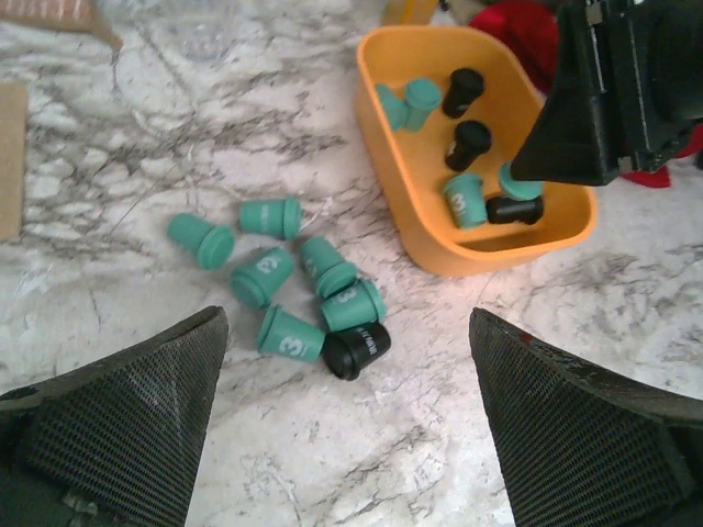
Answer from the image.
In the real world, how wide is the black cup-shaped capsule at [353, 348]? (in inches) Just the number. 1.1
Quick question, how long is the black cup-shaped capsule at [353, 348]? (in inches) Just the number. 1.9
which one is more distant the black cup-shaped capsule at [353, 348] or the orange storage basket orange storage basket
